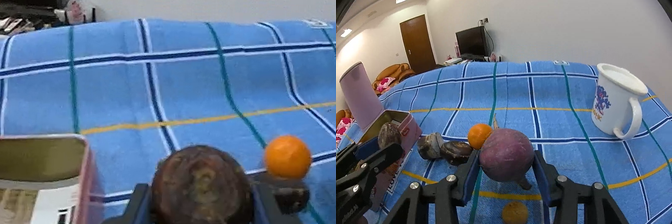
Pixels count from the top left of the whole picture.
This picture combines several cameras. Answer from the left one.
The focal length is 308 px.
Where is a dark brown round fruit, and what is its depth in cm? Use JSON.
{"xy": [201, 209], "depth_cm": 10.3}
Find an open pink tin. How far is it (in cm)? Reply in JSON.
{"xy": [83, 174], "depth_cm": 15.8}
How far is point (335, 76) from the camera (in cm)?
35.1
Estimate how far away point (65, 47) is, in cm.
29.3
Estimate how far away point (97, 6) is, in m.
1.535
